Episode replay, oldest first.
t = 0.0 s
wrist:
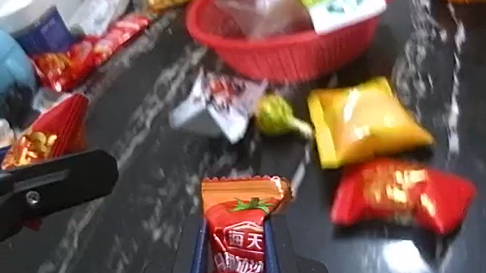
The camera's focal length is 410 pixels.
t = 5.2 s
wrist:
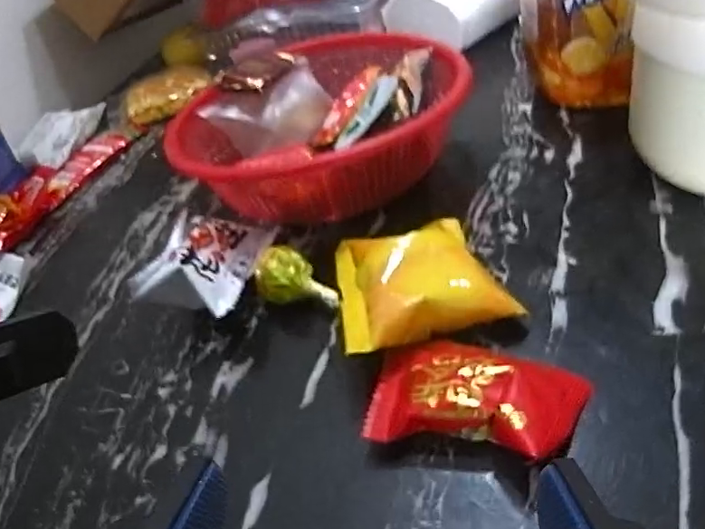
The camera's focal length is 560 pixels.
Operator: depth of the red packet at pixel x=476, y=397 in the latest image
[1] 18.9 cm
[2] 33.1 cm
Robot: [1] 18.9 cm
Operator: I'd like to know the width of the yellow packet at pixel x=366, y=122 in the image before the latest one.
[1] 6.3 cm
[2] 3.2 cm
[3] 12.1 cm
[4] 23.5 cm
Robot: [1] 6.3 cm
